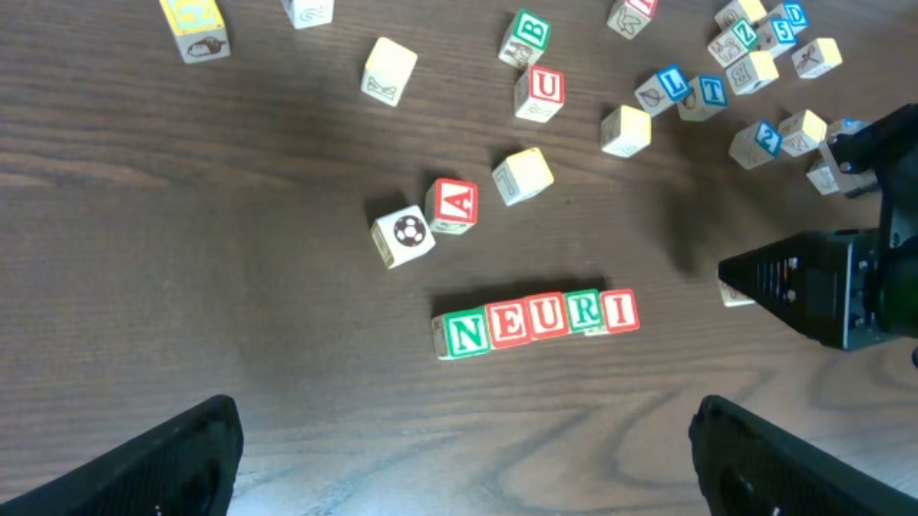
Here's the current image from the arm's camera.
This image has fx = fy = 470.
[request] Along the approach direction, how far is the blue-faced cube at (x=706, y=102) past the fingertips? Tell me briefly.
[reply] It's 37.4 centimetres.
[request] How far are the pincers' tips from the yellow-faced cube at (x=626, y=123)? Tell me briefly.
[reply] I estimate 35.2 centimetres.
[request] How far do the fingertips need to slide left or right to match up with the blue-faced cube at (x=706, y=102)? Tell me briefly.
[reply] Looks like 22.3 centimetres right.
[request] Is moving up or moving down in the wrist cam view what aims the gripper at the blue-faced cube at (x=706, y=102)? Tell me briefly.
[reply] Up, in the camera frame.
